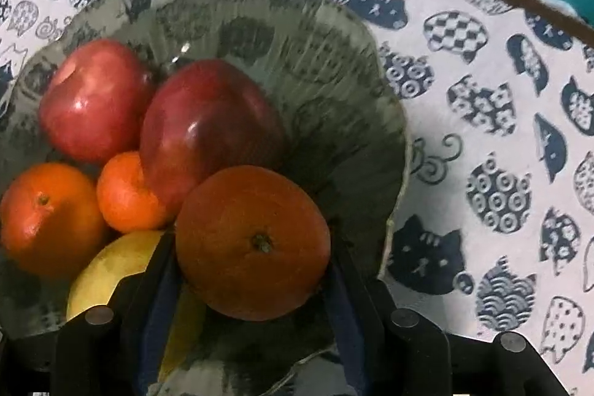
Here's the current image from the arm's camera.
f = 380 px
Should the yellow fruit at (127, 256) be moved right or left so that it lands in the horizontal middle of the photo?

right

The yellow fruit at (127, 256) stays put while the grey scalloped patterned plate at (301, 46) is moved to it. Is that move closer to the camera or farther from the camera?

closer

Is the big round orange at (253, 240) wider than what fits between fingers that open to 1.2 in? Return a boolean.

True

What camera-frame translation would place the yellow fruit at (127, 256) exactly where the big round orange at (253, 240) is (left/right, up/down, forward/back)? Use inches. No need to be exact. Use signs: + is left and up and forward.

(-2, 1, -2)

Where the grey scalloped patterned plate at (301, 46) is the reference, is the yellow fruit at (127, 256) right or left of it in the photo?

left

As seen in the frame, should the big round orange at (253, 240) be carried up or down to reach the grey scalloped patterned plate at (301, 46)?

up

